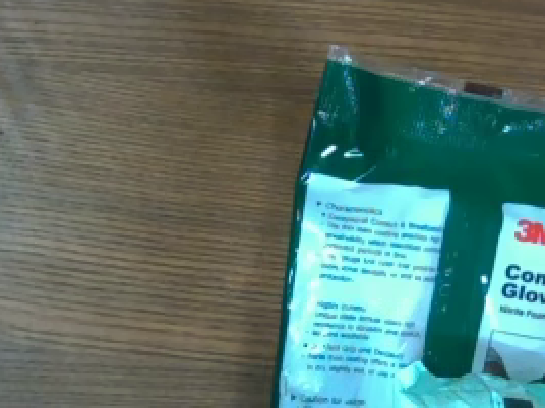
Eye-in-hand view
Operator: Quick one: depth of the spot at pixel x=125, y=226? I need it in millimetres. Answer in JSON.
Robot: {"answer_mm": 241}
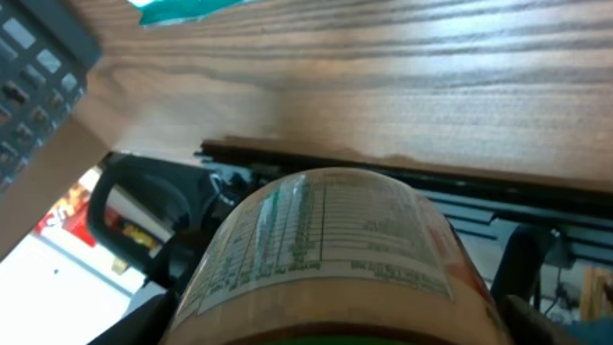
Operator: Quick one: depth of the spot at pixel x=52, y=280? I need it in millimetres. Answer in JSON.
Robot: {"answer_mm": 2362}
